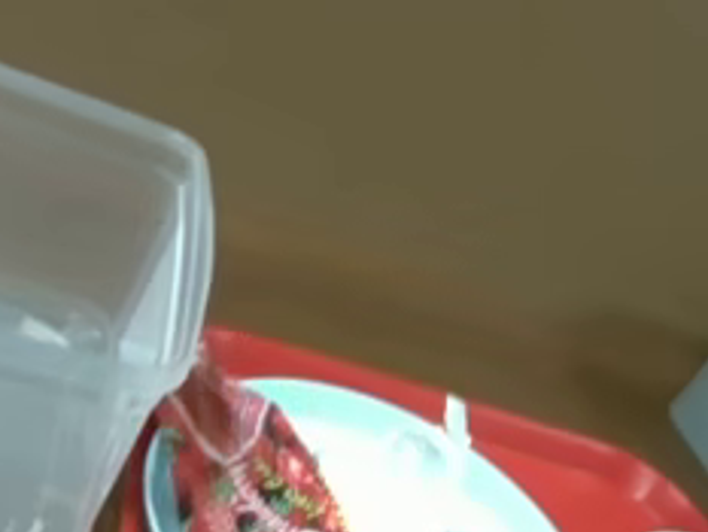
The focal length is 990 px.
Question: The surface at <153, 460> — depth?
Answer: 0.354 meters

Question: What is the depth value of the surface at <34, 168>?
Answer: 0.403 meters

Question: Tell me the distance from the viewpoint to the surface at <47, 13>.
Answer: 0.565 meters

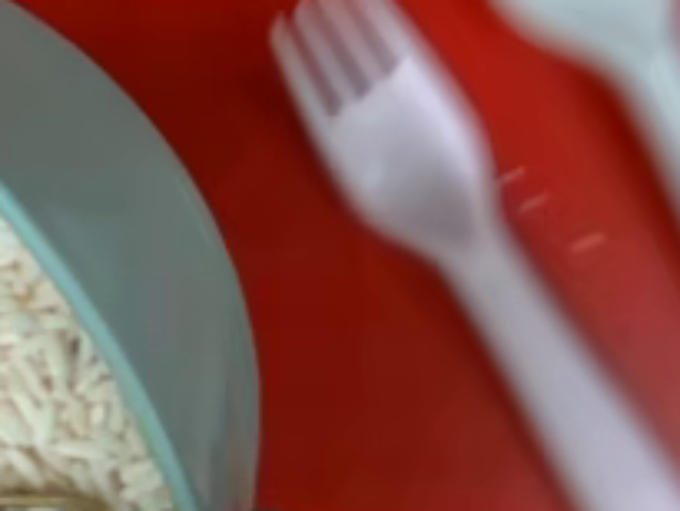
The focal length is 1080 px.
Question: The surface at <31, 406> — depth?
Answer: 0.134 meters

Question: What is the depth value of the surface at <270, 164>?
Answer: 0.200 meters

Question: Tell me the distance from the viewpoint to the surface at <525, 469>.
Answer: 0.235 meters

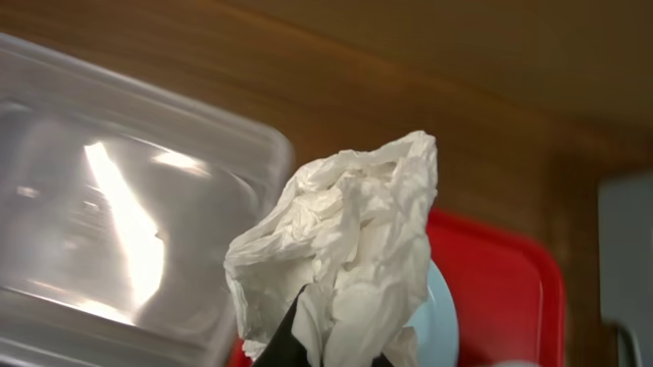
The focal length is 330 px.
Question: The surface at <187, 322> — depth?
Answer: 0.291 meters

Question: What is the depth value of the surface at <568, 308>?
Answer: 0.351 meters

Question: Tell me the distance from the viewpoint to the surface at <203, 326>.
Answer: 0.291 meters

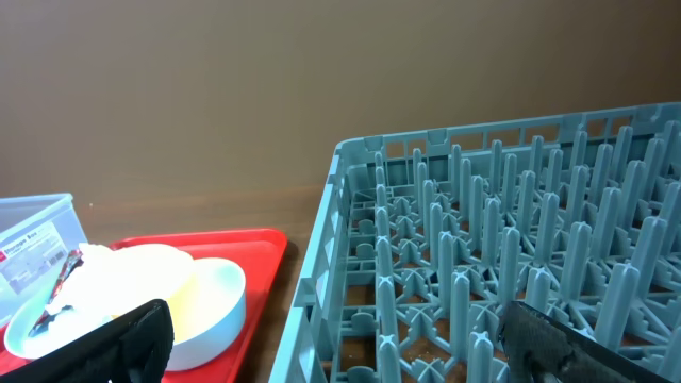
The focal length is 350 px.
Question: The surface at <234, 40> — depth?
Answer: 0.551 meters

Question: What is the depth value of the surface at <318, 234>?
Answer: 0.297 meters

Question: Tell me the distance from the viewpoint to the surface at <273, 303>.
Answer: 0.375 meters

